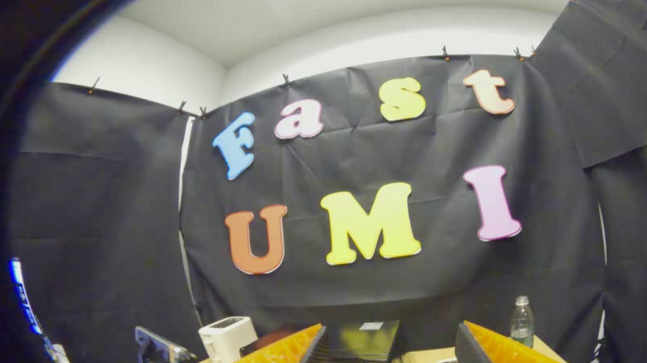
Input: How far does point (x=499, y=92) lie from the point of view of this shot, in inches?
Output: 35.5
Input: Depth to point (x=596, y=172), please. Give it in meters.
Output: 0.536
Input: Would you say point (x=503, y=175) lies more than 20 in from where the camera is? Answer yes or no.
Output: yes
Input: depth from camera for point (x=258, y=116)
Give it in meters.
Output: 1.257
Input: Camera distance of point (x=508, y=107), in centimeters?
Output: 85.4
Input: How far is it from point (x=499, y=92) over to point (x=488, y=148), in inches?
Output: 14.5
